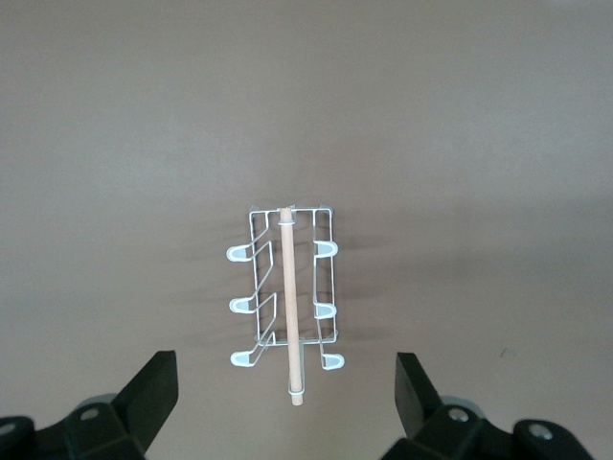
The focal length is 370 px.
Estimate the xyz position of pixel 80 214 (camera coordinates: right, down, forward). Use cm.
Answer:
(-37.6, -3.3, 60.6)

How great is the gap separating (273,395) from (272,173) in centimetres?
38.6

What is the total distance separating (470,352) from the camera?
65.1 centimetres

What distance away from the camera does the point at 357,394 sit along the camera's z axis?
2.157 feet

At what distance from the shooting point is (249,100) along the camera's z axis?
0.589 meters

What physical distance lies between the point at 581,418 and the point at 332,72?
754 millimetres

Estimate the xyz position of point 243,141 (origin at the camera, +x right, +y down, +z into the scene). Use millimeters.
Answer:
(-106, -149, 597)

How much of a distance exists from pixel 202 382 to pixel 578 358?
0.670 metres

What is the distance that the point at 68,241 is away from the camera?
612mm

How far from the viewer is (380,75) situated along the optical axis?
0.587m

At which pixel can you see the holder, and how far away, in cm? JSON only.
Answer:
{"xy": [287, 288], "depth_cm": 44.6}

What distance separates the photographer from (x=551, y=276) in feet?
2.088

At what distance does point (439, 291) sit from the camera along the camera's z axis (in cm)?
63.6

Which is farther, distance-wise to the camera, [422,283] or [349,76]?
[422,283]

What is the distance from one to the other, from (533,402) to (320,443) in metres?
0.394

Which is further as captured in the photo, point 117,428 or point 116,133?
point 116,133

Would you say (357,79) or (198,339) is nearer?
(357,79)

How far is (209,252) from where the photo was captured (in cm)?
61.9
